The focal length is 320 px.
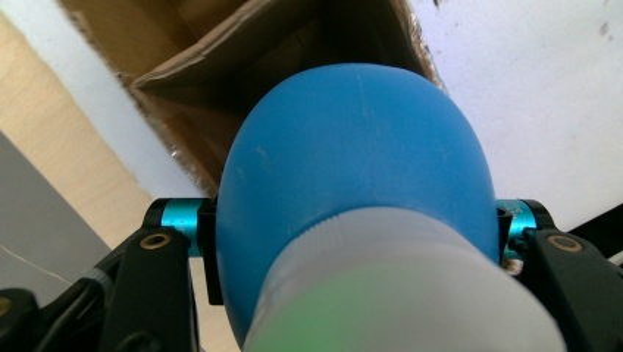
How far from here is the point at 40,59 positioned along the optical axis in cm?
26.5

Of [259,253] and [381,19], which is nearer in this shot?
[259,253]

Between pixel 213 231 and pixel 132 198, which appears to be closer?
pixel 213 231

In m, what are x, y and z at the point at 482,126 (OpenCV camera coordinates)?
(0.154, -0.045, 0.286)

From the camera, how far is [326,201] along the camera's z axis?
7.8 cm

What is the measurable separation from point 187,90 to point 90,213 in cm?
21.3

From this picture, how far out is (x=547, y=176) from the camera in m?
0.299

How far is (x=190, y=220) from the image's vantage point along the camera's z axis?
99 millimetres

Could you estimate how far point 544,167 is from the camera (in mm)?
297

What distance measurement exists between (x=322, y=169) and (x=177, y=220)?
50 millimetres

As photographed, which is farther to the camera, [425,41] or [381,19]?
[425,41]

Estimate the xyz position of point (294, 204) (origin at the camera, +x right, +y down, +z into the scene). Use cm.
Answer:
(-0.4, 0.7, 7.9)

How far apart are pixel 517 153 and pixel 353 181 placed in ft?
0.921

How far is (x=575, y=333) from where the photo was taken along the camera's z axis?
61 millimetres

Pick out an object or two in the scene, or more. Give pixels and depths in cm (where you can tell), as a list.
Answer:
- box (219, 50)
- blue bottle (351, 169): 8.0 cm

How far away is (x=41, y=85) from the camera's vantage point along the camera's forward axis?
27.1 cm

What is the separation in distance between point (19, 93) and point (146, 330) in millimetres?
322

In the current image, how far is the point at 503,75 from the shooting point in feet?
0.900
